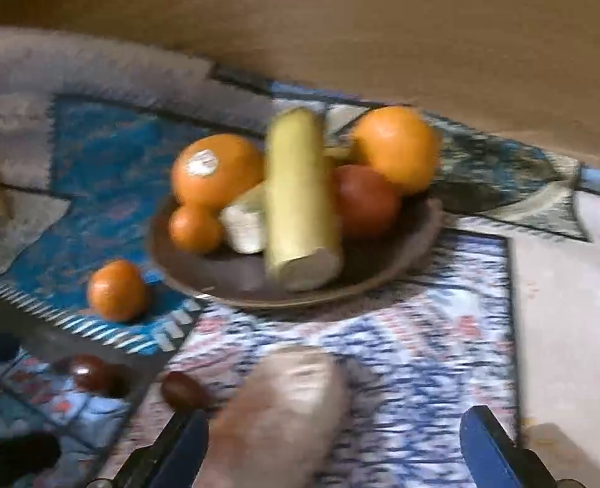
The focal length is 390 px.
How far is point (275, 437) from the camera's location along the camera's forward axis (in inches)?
4.67

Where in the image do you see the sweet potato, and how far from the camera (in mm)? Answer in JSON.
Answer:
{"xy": [269, 442], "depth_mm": 117}

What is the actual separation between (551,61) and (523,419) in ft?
0.956

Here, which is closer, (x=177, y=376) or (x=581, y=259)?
(x=177, y=376)

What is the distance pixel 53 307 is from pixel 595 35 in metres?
0.465

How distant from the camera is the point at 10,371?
0.565 feet

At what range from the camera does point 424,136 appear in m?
0.230

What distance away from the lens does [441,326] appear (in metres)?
0.180

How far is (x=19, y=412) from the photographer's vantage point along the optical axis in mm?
150

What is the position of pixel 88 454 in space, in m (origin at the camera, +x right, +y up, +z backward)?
(-0.098, -0.088, -0.135)

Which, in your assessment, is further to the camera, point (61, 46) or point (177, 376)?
point (61, 46)

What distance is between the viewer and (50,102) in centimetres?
28.4

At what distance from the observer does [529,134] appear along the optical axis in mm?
300

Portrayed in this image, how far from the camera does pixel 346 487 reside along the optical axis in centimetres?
11.8

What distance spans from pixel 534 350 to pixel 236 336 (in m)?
0.153

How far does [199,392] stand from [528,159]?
29.7 cm

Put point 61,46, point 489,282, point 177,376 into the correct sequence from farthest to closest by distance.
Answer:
point 61,46 > point 489,282 > point 177,376

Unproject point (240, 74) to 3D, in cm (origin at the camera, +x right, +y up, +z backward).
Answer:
(-5.8, 16.4, -34.4)

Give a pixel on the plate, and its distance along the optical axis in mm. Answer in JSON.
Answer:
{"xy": [407, 262], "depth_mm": 198}
